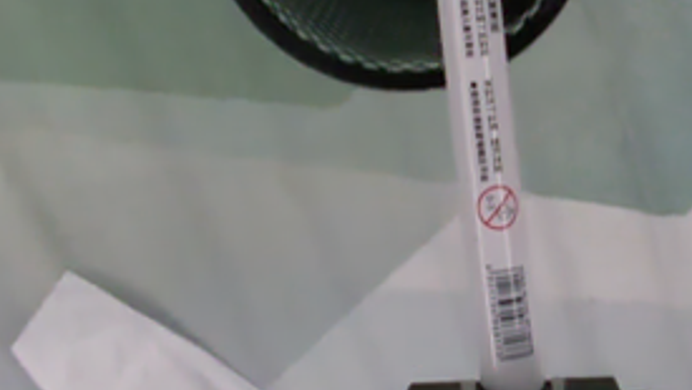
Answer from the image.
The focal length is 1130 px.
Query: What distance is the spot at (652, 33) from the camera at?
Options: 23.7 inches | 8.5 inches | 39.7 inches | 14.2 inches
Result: 14.2 inches
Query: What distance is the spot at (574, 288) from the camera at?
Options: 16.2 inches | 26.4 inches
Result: 16.2 inches
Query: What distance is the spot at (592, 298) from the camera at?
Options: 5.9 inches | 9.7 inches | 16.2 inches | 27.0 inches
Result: 16.2 inches
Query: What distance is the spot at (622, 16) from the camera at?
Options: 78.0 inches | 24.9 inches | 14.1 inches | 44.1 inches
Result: 14.1 inches
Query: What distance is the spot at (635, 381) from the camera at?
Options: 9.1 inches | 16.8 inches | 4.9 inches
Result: 16.8 inches
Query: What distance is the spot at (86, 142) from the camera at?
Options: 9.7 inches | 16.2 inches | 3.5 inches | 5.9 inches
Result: 16.2 inches
